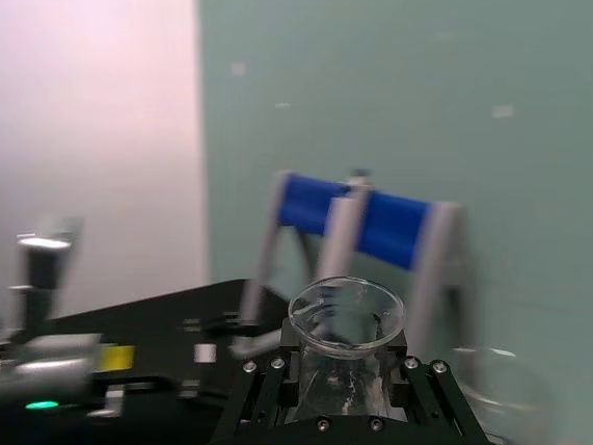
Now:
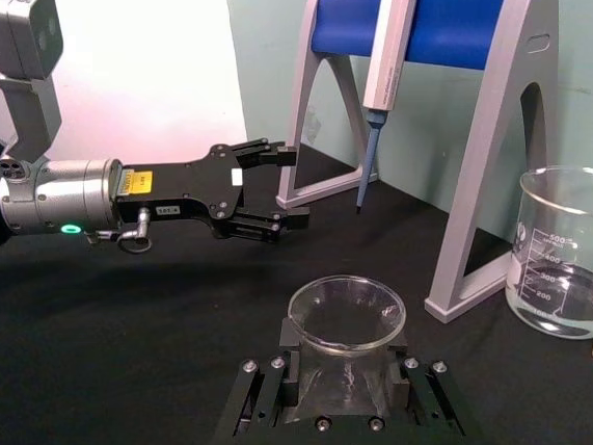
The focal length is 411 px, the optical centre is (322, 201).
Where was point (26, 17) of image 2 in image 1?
[56, 248]
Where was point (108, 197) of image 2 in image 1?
[85, 374]
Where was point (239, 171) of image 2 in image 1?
[208, 346]
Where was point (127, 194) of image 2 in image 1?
[103, 371]
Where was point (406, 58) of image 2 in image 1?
[354, 248]
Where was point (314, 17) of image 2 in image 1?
[280, 193]
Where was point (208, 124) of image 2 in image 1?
[169, 252]
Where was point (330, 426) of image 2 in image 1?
on the gripper
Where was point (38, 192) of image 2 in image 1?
[19, 372]
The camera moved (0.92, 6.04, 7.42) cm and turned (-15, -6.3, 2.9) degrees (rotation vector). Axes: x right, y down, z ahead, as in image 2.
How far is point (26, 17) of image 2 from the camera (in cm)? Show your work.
Match in image 1: (56, 248)
Lens distortion: small
With the camera's turn undone = (56, 248) rotated by (15, 6.3, -2.9) degrees = (116, 152)
Shift in y = 152 - 17 = 135 px
Pixels from centre = 152 - 201 = -49 px
Depth = (focal length * move down - pixels from centre * move ahead) / shift = (411 * 6.04 - (-49) * 7.42) / 135 = (2482.44 - (-363.58)) / 135 = 2846.02 / 135 = 21.1 cm
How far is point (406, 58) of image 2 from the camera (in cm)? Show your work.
Match in image 1: (354, 248)
Lens distortion: small
With the camera's turn undone = (354, 248) rotated by (15, 6.3, -2.9) degrees = (400, 137)
Shift in y = 137 - 58 = 79 px
Pixels from centre = 137 - 201 = -64 px
Depth = (focal length * move down - pixels from centre * move ahead) / shift = (411 * 6.04 - (-64) * 7.42) / 79 = (2482.44 - (-474.88)) / 79 = 2957.32 / 79 = 37.4 cm
